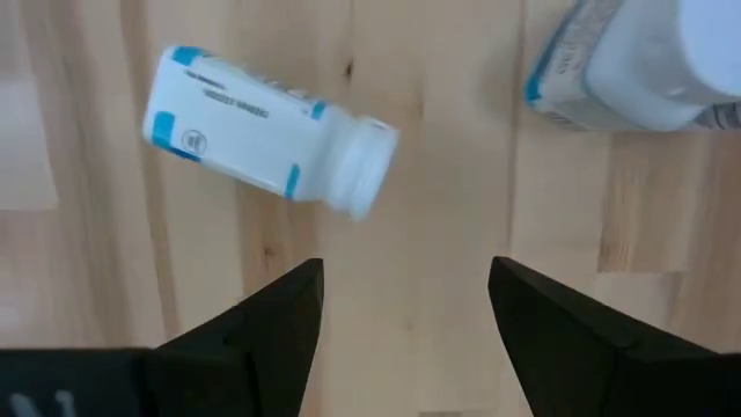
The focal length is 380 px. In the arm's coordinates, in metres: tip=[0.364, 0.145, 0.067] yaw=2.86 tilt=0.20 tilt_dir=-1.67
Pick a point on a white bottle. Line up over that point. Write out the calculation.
White bottle: pixel (276, 138)
Where the gripper would land: (403, 226)
Gap right in the picture ≈ -0.045 m
Gap up in the picture ≈ 0.040 m
Picture right, in the arm's axes = (cos(yaw), sin(yaw)) = (cos(2.86), sin(2.86)) = (-0.961, 0.278)
Picture up, in the arm's axes = (-sin(yaw), cos(yaw)) = (-0.278, -0.961)
Move = gap right × picture right + gap up × picture up = -0.045 × (-0.961, 0.278) + 0.040 × (-0.278, -0.961) = (0.032, -0.051) m
Goal = tip + move = (0.364, 0.145) + (0.032, -0.051) = (0.396, 0.094) m
Distance to move = √(0.032² + (-0.051)²) = 0.060 m
Lined up before moving (within 0.02 m)? 0.060 ≥ 0.02, so no
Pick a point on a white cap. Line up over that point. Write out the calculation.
White cap: pixel (366, 156)
Where the gripper would land: (403, 226)
Gap right in the picture ≈ -0.015 m
Gap up in the picture ≈ 0.034 m
Picture right, in the arm's axes = (cos(yaw), sin(yaw)) = (cos(2.86), sin(2.86)) = (-0.961, 0.278)
Picture up, in the arm's axes = (-sin(yaw), cos(yaw)) = (-0.278, -0.961)
Move = gap right × picture right + gap up × picture up = -0.015 × (-0.961, 0.278) + 0.034 × (-0.278, -0.961) = (0.005, -0.037) m
Goal = tip + move = (0.364, 0.145) + (0.005, -0.037) = (0.369, 0.108) m
Distance to move = √(0.005² + (-0.037)²) = 0.037 m
Lined up before moving (within 0.02 m)? 0.037 ≥ 0.02, so no
